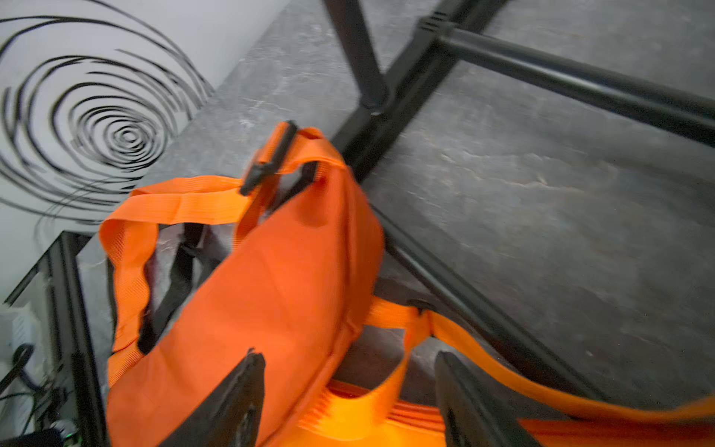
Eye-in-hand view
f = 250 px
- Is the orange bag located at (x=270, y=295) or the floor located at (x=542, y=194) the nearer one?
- The orange bag.
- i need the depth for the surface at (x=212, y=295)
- 6.5 inches.
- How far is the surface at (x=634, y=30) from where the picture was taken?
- 7.5 inches.
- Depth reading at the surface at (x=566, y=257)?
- 6.5 inches.
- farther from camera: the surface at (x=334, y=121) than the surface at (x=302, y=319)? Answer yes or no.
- Yes.
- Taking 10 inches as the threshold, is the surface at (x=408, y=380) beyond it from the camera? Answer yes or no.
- No.
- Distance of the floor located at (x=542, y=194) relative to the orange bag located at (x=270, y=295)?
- 7.8 inches.
